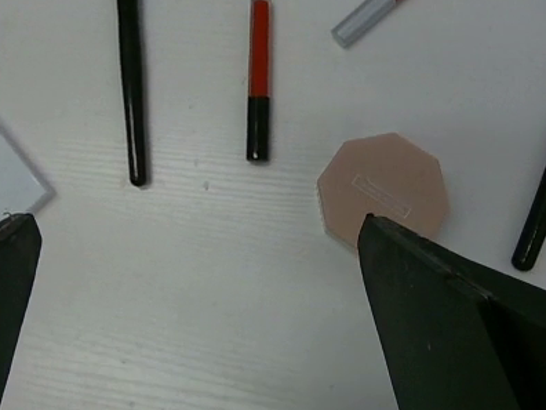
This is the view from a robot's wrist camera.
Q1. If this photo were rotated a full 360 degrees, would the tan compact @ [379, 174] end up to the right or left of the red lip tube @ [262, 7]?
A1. right

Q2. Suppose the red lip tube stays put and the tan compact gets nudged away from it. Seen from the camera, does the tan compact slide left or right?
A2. right

